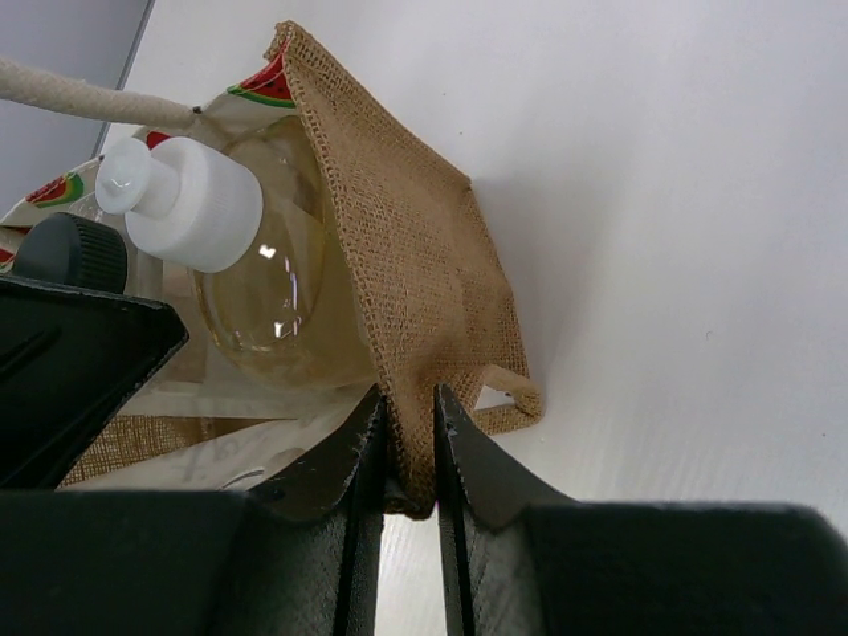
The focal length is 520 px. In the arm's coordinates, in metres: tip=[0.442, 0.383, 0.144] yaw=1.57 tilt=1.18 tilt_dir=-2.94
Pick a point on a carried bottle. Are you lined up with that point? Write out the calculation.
Carried bottle: at (243, 217)
Where the gripper would land if lowered vertically: (516, 418)
Offset right in the picture ≈ -0.022 m
Offset up in the picture ≈ 0.038 m
Picture right, in the arm's axes = (cos(yaw), sin(yaw)) = (cos(1.57), sin(1.57)) = (0.001, 1.000)
Picture up, in the arm's axes = (-sin(yaw), cos(yaw)) = (-1.000, 0.001)
Move = offset right × picture right + offset up × picture up = -0.022 × (0.001, 1.000) + 0.038 × (-1.000, 0.001) = (-0.038, -0.022) m
Target = tip + move = (0.442, 0.383) + (-0.038, -0.022) = (0.404, 0.361) m
Distance to move = √((-0.038)² + (-0.022)²) = 0.044 m
Lined up (within 0.02 m)? 0.044 ≥ 0.02, so no
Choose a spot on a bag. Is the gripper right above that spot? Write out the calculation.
Bag: at (433, 294)
Where the gripper would land if lowered vertically: (516, 418)
Offset right in the picture ≈ 0.005 m, ignoring height (the point only appears left of the landing spot because of the viewpoint)
Offset up in the picture ≈ 0.030 m
Picture right, in the arm's axes = (cos(yaw), sin(yaw)) = (cos(1.57), sin(1.57)) = (0.001, 1.000)
Picture up, in the arm's axes = (-sin(yaw), cos(yaw)) = (-1.000, 0.001)
Move = offset right × picture right + offset up × picture up = 0.005 × (0.001, 1.000) + 0.030 × (-1.000, 0.001) = (-0.030, 0.005) m
Target = tip + move = (0.442, 0.383) + (-0.030, 0.005) = (0.412, 0.388) m
Distance to move = √((-0.030)² + 0.005²) = 0.030 m
Lined up (within 0.02 m)? 0.030 ≥ 0.02, so no
